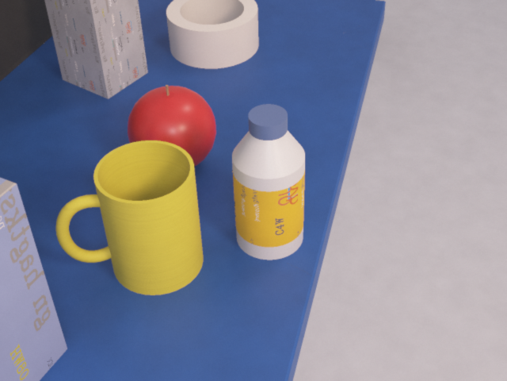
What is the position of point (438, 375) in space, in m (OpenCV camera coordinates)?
(0.382, 0.382, 1.514)

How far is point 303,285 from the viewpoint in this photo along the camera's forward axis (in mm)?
596

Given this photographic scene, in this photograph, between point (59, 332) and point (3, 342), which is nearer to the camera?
point (3, 342)

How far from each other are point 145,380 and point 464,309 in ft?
4.11

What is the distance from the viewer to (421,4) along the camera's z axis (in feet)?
9.09

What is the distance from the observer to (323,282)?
1.72m

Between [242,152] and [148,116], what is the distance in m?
0.13

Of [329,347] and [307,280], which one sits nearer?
[307,280]

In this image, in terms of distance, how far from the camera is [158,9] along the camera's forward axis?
0.97 m

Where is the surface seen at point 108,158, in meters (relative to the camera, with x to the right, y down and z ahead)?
(-0.113, -0.025, 0.573)

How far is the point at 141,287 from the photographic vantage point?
0.59 m

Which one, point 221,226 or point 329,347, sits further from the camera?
point 329,347

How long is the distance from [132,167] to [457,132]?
1712mm

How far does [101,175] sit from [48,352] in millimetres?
137

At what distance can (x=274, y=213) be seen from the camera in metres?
0.58

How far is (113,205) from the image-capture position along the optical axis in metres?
0.54

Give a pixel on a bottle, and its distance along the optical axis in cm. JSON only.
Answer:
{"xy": [268, 186], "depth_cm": 56.6}

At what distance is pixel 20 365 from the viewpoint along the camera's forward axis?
0.51 metres
